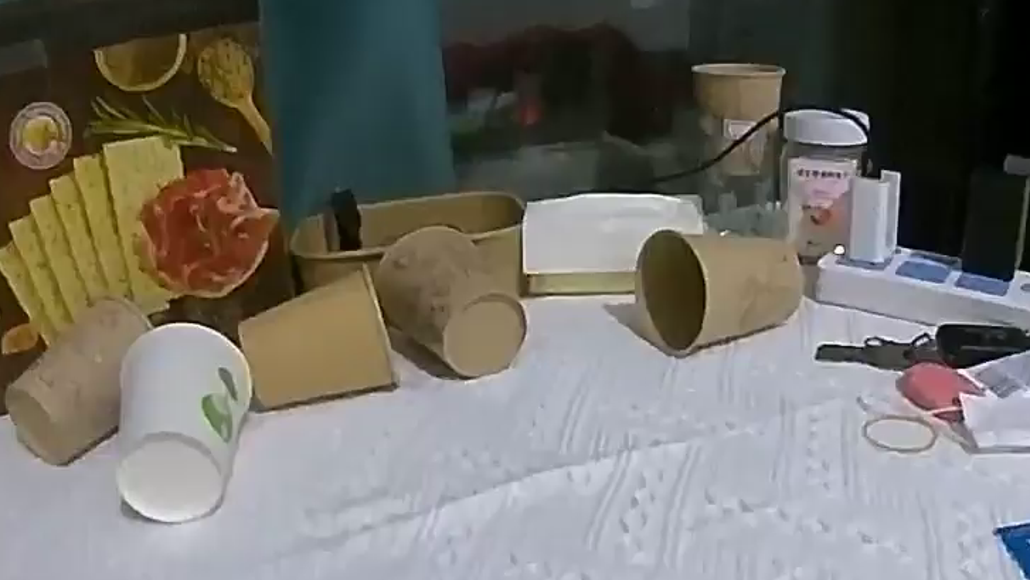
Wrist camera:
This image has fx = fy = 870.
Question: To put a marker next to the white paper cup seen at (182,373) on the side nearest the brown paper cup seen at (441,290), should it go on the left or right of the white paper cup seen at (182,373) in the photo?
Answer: right

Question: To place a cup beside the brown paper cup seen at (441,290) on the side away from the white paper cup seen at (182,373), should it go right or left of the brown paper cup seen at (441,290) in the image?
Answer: right

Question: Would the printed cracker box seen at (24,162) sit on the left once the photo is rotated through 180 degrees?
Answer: no

